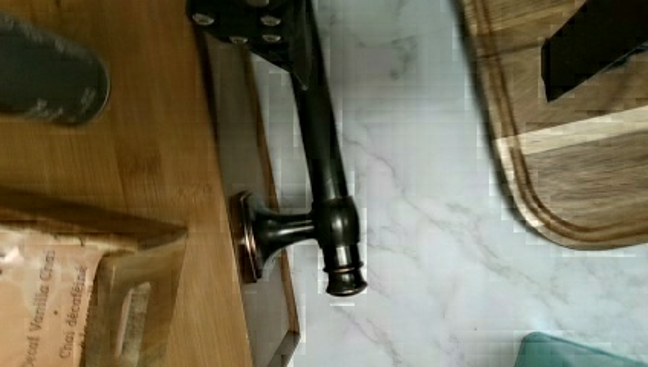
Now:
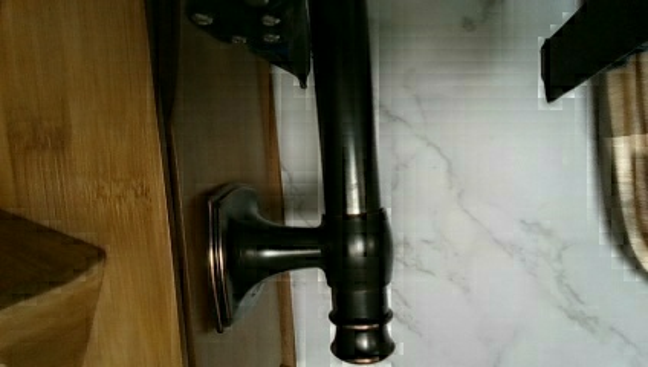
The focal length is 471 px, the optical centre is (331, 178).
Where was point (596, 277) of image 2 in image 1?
[503, 238]
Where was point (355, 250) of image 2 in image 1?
[335, 220]
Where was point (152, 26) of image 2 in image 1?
[206, 93]
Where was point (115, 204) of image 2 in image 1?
[191, 198]
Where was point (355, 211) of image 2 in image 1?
[332, 197]
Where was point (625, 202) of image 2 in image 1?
[511, 181]
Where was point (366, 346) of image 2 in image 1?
[348, 279]
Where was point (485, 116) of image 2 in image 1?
[413, 135]
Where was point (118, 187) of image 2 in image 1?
[193, 188]
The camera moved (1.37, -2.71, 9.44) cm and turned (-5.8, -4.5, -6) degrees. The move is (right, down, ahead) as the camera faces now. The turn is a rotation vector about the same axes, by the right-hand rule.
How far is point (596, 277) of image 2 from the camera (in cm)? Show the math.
In image 1: (503, 238)
Lens distortion: small
Corrected for the turn = (503, 238) rotated by (5.8, 4.5, 6) degrees = (539, 211)
Disparity in y = 211 - 277 = -66 px
Pixels from centre = 211 - 178 = 33 px
Depth = (focal length * move down - pixels from centre * move ahead) / disparity = (471 * (-2.71) - 33 * 9.44) / (-66) = (-1276.41 - 311.52) / (-66) = -1587.93 / (-66) = 24.1 cm
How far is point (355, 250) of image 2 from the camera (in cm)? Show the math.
In image 1: (335, 220)
Lens distortion: small
Corrected for the turn = (335, 220) rotated by (5.8, 4.5, 6) degrees = (370, 174)
Disparity in y = 174 - 250 = -76 px
Pixels from centre = 174 - 178 = -4 px
Depth = (focal length * move down - pixels from centre * move ahead) / disparity = (471 * (-2.71) - (-4) * 9.44) / (-76) = (-1276.41 - (-37.76)) / (-76) = -1238.65 / (-76) = 16.3 cm
